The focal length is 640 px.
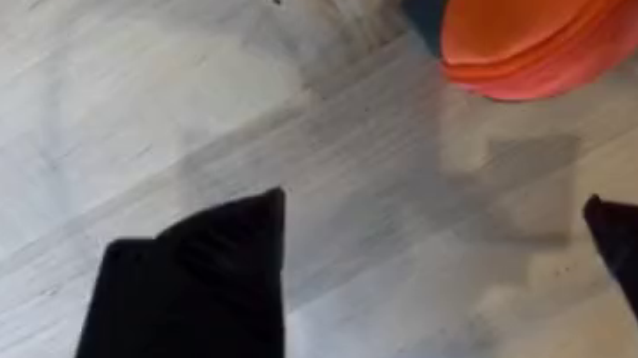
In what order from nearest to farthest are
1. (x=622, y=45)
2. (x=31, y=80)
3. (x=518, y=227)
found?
1. (x=622, y=45)
2. (x=31, y=80)
3. (x=518, y=227)

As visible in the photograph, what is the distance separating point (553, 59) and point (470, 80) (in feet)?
0.12

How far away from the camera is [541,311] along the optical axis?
333 mm

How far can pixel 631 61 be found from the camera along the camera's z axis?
0.31 metres

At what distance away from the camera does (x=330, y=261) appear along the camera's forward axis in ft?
1.06

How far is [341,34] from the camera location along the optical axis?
305mm

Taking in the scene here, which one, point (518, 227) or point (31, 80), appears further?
point (518, 227)

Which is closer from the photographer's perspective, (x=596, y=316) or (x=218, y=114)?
(x=218, y=114)

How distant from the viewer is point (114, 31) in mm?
297

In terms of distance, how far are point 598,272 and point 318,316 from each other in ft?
0.47

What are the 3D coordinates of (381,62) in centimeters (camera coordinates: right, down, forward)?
(3.0, -5.5, 30.8)

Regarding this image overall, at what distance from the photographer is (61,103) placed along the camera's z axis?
11.84 inches

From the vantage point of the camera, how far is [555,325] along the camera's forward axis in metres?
0.33

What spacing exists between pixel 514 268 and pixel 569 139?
0.226 feet

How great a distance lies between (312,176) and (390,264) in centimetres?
6.0

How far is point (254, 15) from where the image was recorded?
0.30 metres

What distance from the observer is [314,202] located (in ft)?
1.04

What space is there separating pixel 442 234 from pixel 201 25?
15.5 centimetres

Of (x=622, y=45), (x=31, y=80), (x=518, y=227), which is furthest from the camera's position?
(x=518, y=227)

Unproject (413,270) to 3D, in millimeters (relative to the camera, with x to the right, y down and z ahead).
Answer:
(47, 46, 326)

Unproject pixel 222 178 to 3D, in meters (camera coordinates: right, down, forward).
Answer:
(-0.047, 0.000, 0.312)

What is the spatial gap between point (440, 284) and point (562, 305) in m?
0.06

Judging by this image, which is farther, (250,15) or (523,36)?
(250,15)
